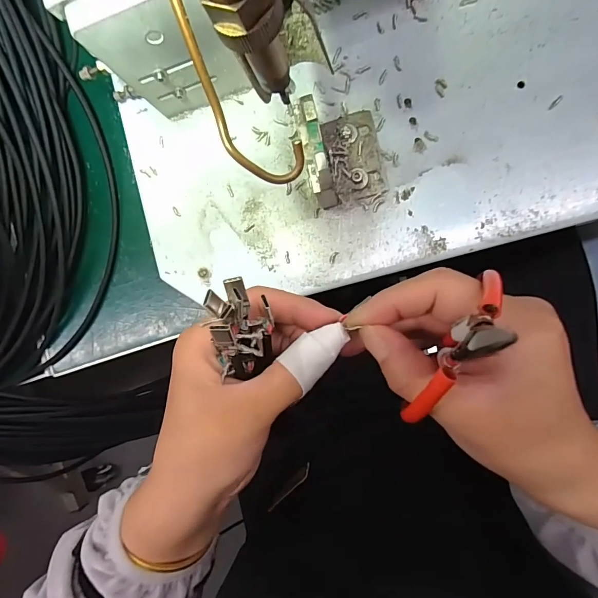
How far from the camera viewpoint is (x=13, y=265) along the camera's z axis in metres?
0.256

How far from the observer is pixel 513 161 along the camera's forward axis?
0.703ft

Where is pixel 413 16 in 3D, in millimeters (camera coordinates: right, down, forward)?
(67, -165, 224)

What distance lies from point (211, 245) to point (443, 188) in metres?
0.145

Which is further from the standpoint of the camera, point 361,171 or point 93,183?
point 93,183

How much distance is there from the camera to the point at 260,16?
0.098 metres

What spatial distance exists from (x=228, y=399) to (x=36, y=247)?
0.628 feet

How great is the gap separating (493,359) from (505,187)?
0.382 feet

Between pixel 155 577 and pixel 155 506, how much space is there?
0.053 m

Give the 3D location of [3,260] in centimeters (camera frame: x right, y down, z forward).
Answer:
(-19.3, -2.5, 25.1)

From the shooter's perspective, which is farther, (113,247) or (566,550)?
(113,247)

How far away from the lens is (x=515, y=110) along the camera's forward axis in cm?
21.5

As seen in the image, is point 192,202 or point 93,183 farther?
point 93,183

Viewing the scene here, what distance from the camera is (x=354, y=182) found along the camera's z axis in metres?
0.225

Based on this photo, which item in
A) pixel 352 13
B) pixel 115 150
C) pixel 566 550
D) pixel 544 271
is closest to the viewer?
pixel 566 550

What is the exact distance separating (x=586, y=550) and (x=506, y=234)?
165 mm

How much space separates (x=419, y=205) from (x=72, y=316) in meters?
0.252

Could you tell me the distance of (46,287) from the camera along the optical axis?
0.267m

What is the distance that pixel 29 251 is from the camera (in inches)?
10.20

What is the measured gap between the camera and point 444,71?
0.221 meters

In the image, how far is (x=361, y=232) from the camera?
230 millimetres

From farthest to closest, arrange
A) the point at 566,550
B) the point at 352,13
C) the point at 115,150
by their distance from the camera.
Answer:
1. the point at 115,150
2. the point at 352,13
3. the point at 566,550

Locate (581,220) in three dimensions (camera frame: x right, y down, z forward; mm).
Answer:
(153, -43, 209)
